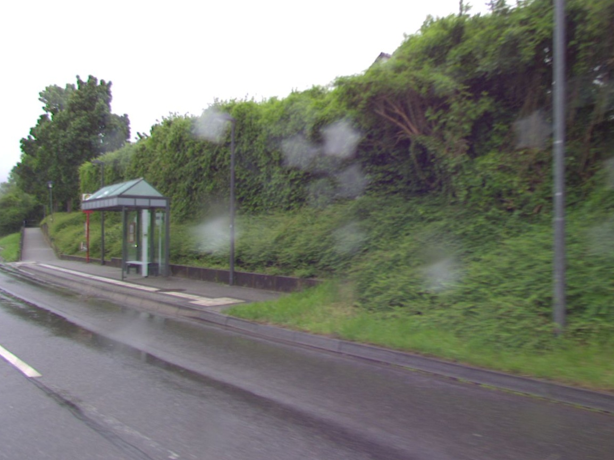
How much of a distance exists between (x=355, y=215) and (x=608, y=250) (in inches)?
244

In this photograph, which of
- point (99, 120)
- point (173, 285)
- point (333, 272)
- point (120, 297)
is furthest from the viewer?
point (99, 120)

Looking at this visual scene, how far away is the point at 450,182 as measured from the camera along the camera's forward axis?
455 inches

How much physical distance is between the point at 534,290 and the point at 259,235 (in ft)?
31.1

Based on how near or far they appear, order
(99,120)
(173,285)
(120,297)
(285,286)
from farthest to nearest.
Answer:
(99,120), (173,285), (120,297), (285,286)

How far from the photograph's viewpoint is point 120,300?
13.8 m

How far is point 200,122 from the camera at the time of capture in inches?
794

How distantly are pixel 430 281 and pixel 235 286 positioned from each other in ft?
23.8

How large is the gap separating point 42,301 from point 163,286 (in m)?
3.11

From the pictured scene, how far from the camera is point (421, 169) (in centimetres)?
1189

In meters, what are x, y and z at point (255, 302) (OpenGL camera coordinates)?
(-0.92, -1.30, -9.89)

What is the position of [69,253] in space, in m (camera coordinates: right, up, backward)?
(-13.17, -1.24, -30.64)

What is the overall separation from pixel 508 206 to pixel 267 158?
9201 mm

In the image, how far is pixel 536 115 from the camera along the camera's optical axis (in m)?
9.70

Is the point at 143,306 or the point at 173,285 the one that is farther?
the point at 173,285

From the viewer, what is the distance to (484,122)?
10563 millimetres

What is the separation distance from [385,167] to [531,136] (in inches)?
146

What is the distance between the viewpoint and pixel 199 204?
20.8m

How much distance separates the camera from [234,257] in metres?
15.2

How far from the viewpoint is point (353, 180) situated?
46.2ft

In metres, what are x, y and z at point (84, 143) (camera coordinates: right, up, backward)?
(-16.95, 6.50, -41.97)

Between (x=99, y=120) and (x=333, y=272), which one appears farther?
(x=99, y=120)

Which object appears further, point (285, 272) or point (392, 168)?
point (285, 272)
